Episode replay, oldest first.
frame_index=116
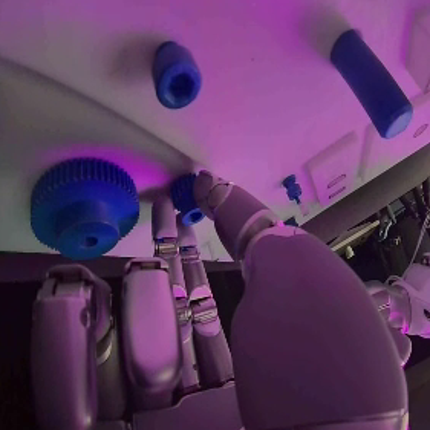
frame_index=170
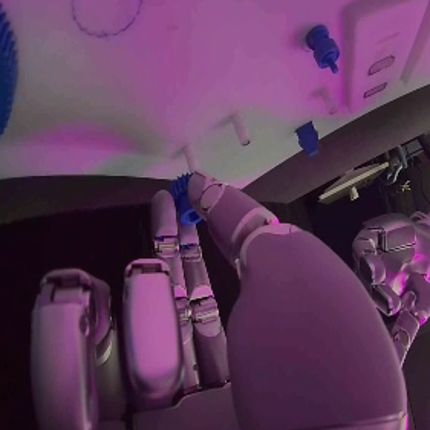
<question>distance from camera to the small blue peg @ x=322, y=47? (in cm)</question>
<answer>9.1cm</answer>
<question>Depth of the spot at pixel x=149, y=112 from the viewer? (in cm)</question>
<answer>10.8cm</answer>
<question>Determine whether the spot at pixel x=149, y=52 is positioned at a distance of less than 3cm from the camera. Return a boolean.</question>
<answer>False</answer>
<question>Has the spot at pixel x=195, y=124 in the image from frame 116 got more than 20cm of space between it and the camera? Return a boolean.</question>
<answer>False</answer>
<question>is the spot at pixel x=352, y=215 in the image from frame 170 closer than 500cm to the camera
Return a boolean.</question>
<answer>True</answer>
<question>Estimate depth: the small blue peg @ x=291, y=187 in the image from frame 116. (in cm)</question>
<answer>17.7cm</answer>
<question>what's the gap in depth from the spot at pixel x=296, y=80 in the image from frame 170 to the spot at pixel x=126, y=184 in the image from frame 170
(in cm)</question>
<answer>3.4cm</answer>
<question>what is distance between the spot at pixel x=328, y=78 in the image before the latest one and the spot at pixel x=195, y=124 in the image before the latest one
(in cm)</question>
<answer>6.7cm</answer>
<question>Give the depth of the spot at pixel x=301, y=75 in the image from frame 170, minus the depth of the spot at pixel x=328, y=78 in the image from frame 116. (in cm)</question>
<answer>3.7cm</answer>
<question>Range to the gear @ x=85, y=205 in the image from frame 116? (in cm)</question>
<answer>9.1cm</answer>
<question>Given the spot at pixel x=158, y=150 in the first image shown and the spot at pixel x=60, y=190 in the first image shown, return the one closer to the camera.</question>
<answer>The spot at pixel x=60, y=190 in the first image shown</answer>
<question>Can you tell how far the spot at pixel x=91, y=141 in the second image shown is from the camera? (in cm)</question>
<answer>10.2cm</answer>
